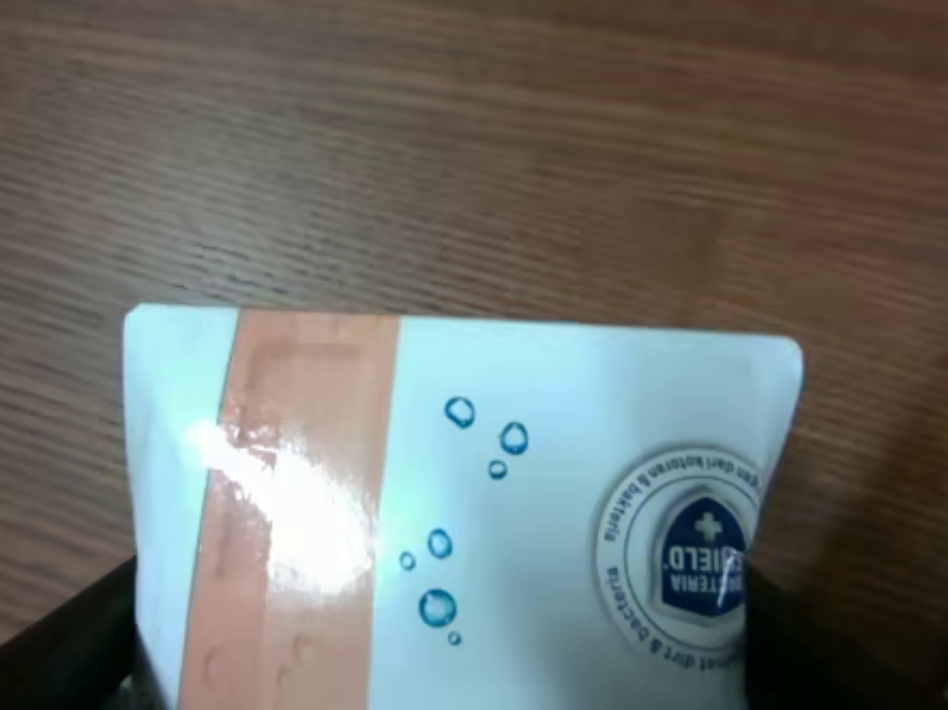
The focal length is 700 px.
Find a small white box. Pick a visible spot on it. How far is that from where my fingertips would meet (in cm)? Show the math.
Where the fingertips would meet: at (437, 572), depth ≈ 9.5 cm
Small white box: at (464, 498), depth ≈ 7.3 cm
Forward = object depth - fingertip depth = 7.3 - 9.5 = -2.2 cm
Right of the fingertips ≈ 0.3 cm
Down from the fingertips ≈ -1.6 cm
Total distance = √(forward² + right² + down²) = √((-2.2)² + 0.3² + (-1.6)²) = 2.7 cm
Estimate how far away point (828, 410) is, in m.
0.124
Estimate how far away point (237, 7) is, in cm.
14.4
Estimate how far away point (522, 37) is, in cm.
14.0
